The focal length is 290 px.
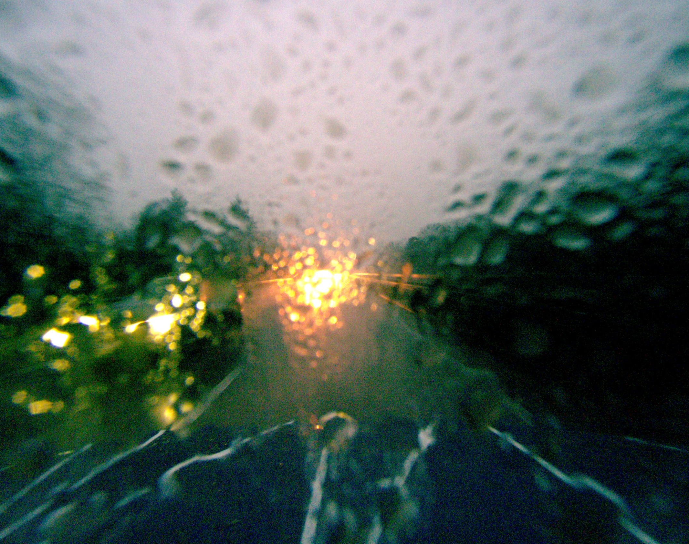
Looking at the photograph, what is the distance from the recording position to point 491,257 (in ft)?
217

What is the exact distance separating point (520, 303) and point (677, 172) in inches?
1517

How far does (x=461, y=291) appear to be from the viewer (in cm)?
880

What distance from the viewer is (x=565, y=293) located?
5.08 metres

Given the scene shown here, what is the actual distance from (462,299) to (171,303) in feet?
24.4

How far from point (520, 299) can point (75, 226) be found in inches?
1763

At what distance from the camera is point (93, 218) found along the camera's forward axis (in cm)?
3531

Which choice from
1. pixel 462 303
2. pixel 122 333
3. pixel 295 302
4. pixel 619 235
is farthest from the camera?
pixel 619 235

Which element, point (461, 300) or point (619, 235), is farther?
point (619, 235)

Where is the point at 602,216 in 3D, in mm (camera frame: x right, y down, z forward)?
(27290, -5799, 32188)

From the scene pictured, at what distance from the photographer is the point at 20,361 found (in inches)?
240

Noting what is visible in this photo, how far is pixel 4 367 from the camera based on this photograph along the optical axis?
574 centimetres

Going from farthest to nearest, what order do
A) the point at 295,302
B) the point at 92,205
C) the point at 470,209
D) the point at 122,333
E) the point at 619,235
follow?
the point at 470,209 → the point at 619,235 → the point at 92,205 → the point at 295,302 → the point at 122,333

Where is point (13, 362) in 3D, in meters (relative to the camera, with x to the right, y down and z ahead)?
(-7.12, 1.94, 6.05)

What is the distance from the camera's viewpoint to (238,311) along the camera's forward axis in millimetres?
8368

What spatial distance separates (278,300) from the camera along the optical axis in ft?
57.7

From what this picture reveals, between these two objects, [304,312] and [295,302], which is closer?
[304,312]

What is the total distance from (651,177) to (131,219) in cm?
4748

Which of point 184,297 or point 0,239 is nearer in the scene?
point 184,297

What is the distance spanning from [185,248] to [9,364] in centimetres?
2652

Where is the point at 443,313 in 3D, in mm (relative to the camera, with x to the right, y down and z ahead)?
(3297, 1378, 9922)

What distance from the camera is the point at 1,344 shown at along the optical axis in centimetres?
777

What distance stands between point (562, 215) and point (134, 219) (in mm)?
51733
